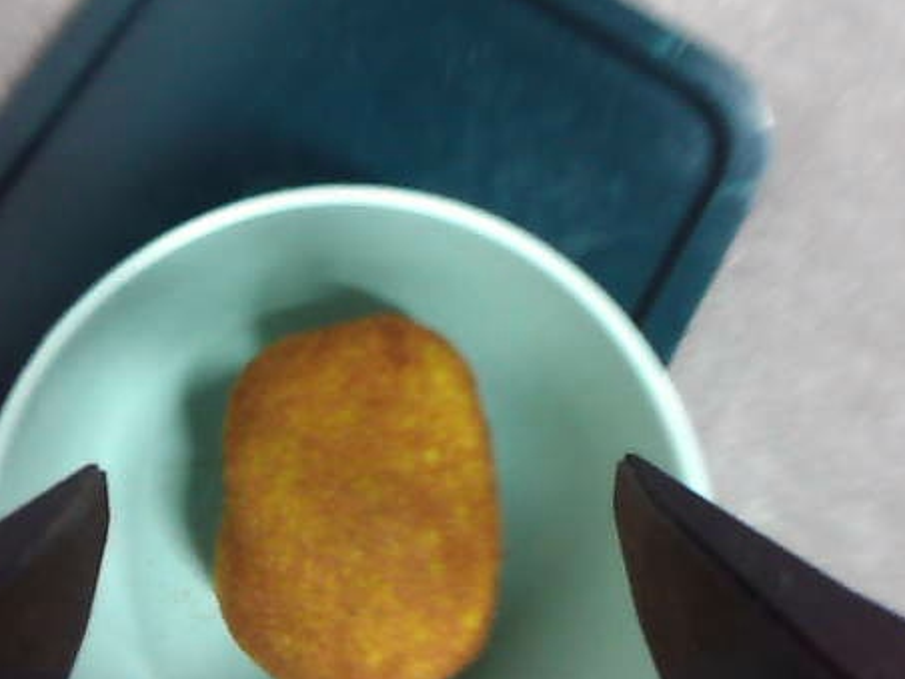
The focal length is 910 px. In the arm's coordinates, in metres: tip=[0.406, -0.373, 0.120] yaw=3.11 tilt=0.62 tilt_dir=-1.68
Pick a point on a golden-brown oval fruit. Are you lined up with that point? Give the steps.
Golden-brown oval fruit: pixel (357, 505)
Where the gripper would land, going straight down: (360, 491)
Gap right in the image ≈ 0.000 m
Gap up in the image ≈ -0.002 m
Image right, in the arm's axes = (cos(yaw), sin(yaw)) = (cos(3.11), sin(3.11)) = (-1.000, 0.032)
Image up, in the arm's axes = (-sin(yaw), cos(yaw)) = (-0.032, -1.000)
Move = gap right × image right + gap up × image up = 0.000 × (-1.000, 0.032) + (-0.002) × (-0.032, -1.000) = (0.000, 0.002) m
New position = tip + move = (0.406, -0.373) + (0.000, 0.002) = (0.406, -0.371) m
Length of the move = √(0.000² + 0.002²) = 0.002 m
Lined up (within 0.02 m)? 0.002 < 0.02, so yes
